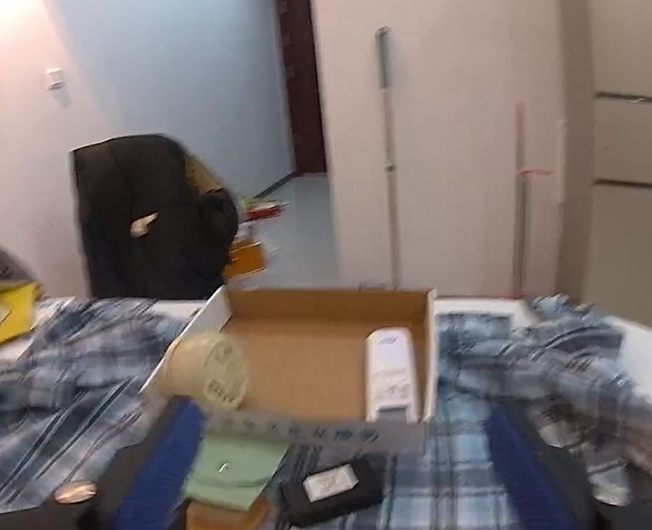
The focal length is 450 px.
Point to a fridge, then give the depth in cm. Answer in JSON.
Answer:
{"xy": [646, 90], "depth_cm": 92.0}

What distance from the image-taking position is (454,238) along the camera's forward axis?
5.780ft

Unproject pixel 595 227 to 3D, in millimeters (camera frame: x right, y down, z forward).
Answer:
(787, -118, 1134)

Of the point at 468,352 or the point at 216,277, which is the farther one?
the point at 216,277

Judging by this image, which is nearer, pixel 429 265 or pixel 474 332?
pixel 474 332

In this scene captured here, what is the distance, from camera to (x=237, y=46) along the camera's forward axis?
11.267 ft

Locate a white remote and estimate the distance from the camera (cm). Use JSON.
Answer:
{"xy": [393, 373], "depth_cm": 38.0}

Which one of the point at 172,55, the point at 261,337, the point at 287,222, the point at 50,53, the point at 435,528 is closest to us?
the point at 435,528

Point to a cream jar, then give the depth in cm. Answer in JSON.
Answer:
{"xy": [208, 369], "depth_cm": 34.4}

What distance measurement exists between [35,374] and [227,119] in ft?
10.833

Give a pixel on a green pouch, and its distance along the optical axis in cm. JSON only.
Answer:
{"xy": [237, 470], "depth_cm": 28.2}

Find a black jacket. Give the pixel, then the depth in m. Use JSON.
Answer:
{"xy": [146, 213], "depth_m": 1.533}

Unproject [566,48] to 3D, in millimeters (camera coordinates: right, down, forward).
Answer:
(833, -769, 1267)

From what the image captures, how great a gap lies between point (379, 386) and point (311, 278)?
2.000 m

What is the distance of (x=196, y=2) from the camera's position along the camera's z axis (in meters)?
2.817

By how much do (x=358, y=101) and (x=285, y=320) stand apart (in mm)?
1379

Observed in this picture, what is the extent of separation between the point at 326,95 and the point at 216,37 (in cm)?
202.0

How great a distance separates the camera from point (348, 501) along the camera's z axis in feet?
0.865

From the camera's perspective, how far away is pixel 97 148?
147.8 cm

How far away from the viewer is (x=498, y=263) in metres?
1.745

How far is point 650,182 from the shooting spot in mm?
1015

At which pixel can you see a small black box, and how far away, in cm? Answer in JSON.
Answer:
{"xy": [335, 485], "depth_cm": 27.5}

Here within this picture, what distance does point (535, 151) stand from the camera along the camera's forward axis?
152.5 cm
